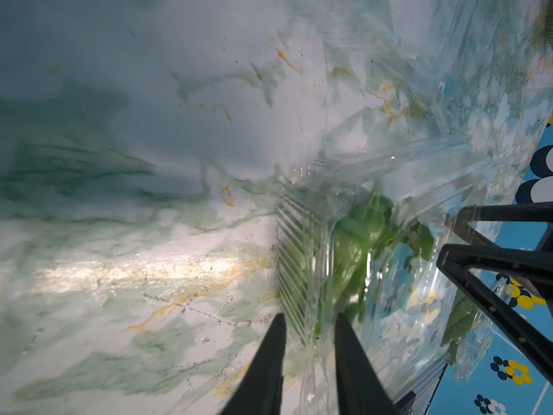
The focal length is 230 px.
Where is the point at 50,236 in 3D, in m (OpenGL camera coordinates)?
(-0.086, -0.010, -0.101)

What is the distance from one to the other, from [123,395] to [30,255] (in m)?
0.086

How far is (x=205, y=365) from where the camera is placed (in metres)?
0.160

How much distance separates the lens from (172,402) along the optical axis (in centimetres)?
15.7

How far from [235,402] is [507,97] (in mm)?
448

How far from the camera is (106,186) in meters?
0.103

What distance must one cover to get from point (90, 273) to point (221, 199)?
0.199ft

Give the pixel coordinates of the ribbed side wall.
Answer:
(297, 251)

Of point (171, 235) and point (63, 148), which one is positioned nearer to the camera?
point (63, 148)

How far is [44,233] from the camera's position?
0.329 feet

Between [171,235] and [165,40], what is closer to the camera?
[165,40]

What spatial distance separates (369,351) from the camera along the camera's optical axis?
18.7 centimetres

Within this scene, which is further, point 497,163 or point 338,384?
point 497,163

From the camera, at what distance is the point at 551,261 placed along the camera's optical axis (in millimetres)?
92

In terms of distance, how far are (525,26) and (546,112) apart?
1.056 ft

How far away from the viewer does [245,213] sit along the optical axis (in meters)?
0.138

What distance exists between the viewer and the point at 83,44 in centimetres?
8.6

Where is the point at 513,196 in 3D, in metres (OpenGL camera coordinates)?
(0.559, 0.024, -0.482)
